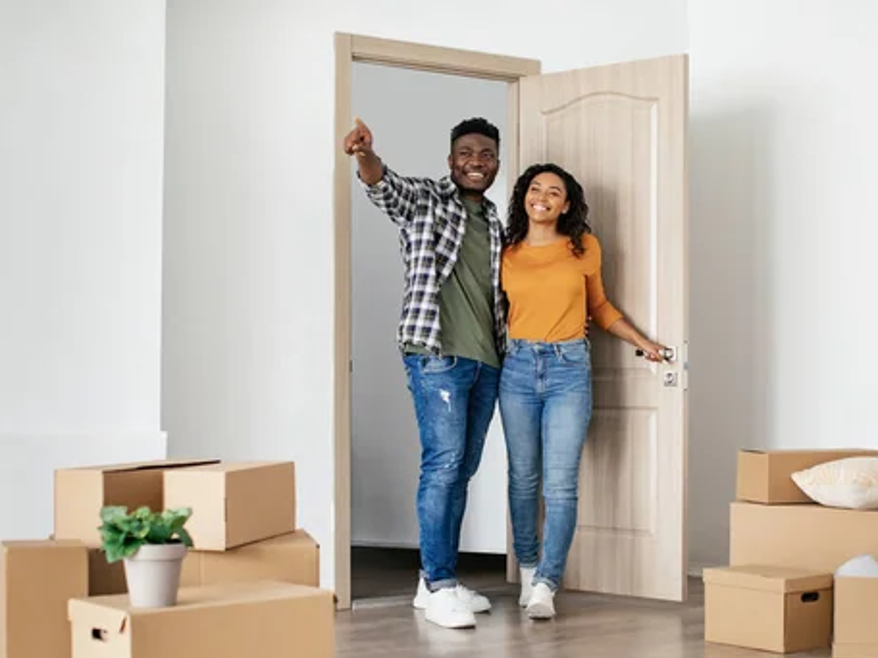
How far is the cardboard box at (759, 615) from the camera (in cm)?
369.9
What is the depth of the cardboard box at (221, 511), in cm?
292.0
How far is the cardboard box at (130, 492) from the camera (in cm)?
292.2
